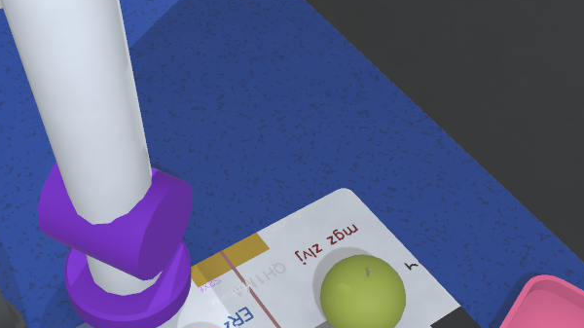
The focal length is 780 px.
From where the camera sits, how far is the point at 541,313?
81.2 centimetres

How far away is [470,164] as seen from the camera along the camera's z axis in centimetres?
94.7

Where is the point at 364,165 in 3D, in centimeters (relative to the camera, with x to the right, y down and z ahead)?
(8.6, 0.2, 93.4)

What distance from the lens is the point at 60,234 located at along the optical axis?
2.255ft

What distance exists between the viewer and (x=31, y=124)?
946mm

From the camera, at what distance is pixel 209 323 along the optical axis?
2.564 feet

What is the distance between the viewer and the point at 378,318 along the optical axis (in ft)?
2.402

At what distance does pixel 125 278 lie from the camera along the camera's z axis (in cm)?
73.5

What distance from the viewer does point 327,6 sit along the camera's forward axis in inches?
48.53

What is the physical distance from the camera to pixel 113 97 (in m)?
0.554
